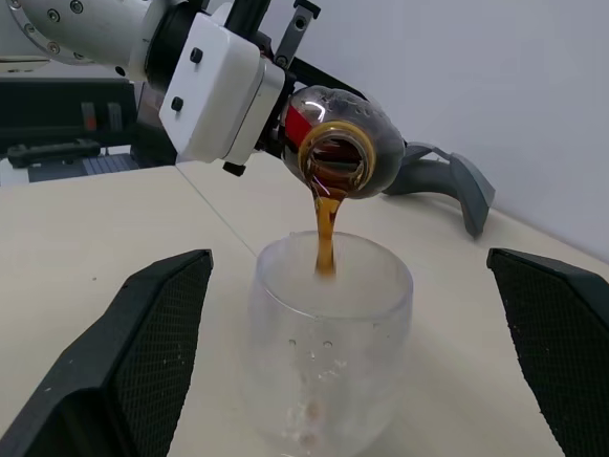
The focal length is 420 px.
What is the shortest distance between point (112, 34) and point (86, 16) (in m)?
0.014

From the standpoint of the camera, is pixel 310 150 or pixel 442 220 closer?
pixel 310 150

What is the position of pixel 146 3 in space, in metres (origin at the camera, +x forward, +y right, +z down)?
(0.179, -0.070, -0.099)

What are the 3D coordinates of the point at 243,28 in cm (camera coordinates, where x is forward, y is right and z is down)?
(16.3, -2.4, -8.0)

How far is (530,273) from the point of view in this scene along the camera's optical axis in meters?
0.084

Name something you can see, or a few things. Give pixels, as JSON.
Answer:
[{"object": "tipped bottle", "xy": [340, 145]}, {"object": "wine glass", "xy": [330, 360]}]

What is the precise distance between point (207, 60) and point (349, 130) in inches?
2.29

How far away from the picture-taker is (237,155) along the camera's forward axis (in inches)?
6.95

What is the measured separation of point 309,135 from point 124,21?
0.102 metres

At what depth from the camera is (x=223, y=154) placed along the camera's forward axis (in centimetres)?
17.0

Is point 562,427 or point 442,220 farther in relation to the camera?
point 442,220

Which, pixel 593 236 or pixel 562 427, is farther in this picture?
pixel 593 236

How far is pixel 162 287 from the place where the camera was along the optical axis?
7.3 cm

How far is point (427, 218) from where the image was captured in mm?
574

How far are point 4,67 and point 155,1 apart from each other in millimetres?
90

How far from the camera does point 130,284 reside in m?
0.076

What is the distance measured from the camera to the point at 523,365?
0.286 feet

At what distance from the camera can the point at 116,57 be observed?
7.57 inches
